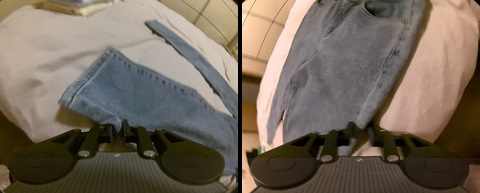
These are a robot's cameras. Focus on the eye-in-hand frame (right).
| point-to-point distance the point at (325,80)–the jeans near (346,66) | 5 centimeters |
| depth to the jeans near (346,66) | 18 centimeters |
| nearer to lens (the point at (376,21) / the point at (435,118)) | the point at (435,118) |
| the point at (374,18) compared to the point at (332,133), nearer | the point at (332,133) |
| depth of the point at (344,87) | 17 centimeters |
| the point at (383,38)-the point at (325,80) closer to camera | the point at (383,38) |
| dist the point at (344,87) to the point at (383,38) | 10 centimeters |
